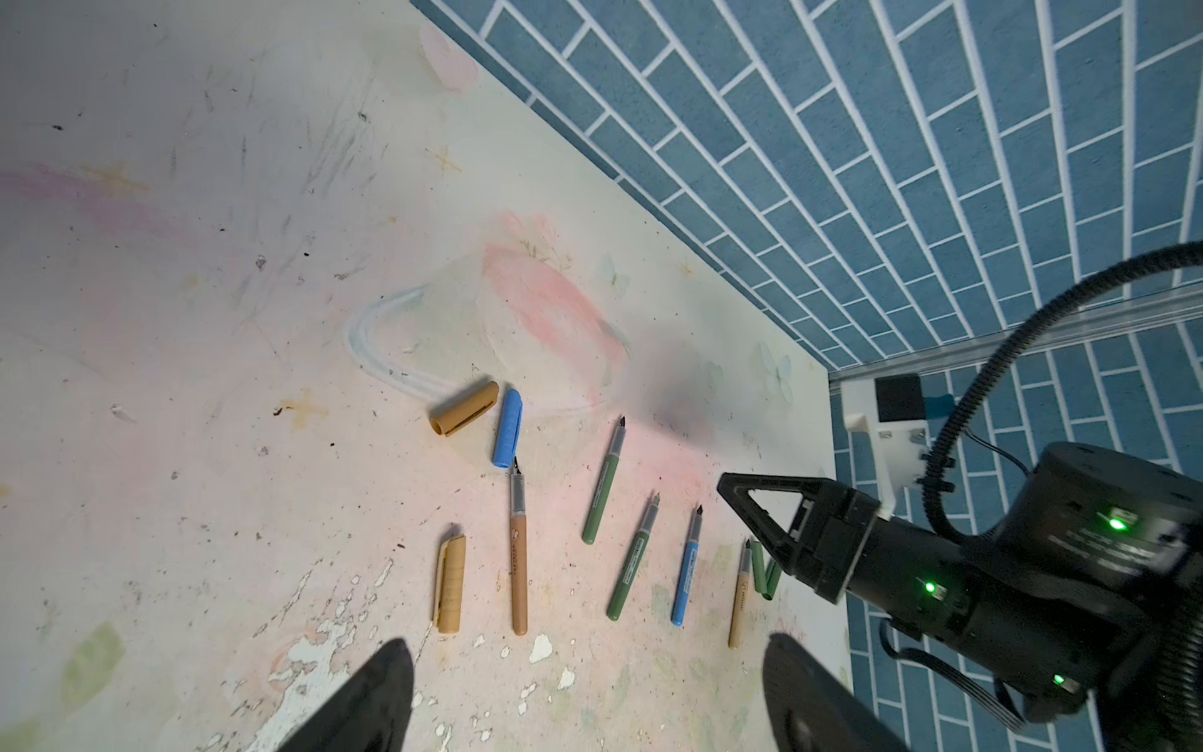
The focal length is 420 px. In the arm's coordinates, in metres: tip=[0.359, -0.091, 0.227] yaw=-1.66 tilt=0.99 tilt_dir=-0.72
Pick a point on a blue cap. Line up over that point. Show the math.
Blue cap: pixel (511, 408)
Going straight down, the gripper lands at: (347, 574)
Gap right in the picture: about 0.098 m
Gap up in the picture: about 0.107 m
Picture right, in the arm's axes = (cos(yaw), sin(yaw)) = (cos(-1.66), sin(-1.66)) = (-0.089, -0.996)
Picture up, in the arm's axes = (-sin(yaw), cos(yaw)) = (0.996, -0.089)
Move = gap right * picture right + gap up * picture up = 0.098 * (-0.089, -0.996) + 0.107 * (0.996, -0.089) = (0.098, -0.107) m
Target = tip + move = (0.359, -0.091) + (0.098, -0.107) = (0.457, -0.198) m
Distance to move = sqrt(0.098^2 + (-0.107)^2) = 0.145 m
Lined up before moving (within 0.02 m)? 0.145 >= 0.02, so no
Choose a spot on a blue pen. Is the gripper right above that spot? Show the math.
Blue pen: pixel (695, 526)
Going straight down, the gripper lands at: (347, 574)
Gap right in the picture: about 0.337 m
Gap up in the picture: about 0.025 m
Picture right, in the arm's axes = (cos(yaw), sin(yaw)) = (cos(-1.66), sin(-1.66)) = (-0.089, -0.996)
Picture up, in the arm's axes = (-sin(yaw), cos(yaw)) = (0.996, -0.089)
Move = gap right * picture right + gap up * picture up = 0.337 * (-0.089, -0.996) + 0.025 * (0.996, -0.089) = (-0.005, -0.338) m
Target = tip + move = (0.359, -0.091) + (-0.005, -0.338) = (0.354, -0.429) m
Distance to move = sqrt((-0.005)^2 + (-0.338)^2) = 0.338 m
Lined up (within 0.02 m)? 0.338 >= 0.02, so no
